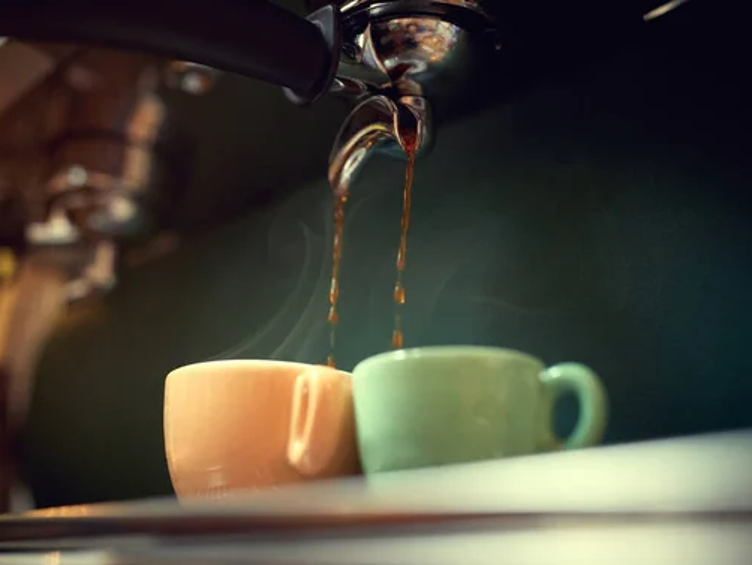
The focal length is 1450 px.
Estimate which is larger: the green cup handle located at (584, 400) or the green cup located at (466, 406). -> Looks like the green cup.
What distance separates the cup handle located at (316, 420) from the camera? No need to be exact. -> It's about 20 inches away.
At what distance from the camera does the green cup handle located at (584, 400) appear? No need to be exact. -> Estimated at 19 inches.
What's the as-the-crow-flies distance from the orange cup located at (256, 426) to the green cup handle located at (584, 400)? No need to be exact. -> The distance is about 4 inches.
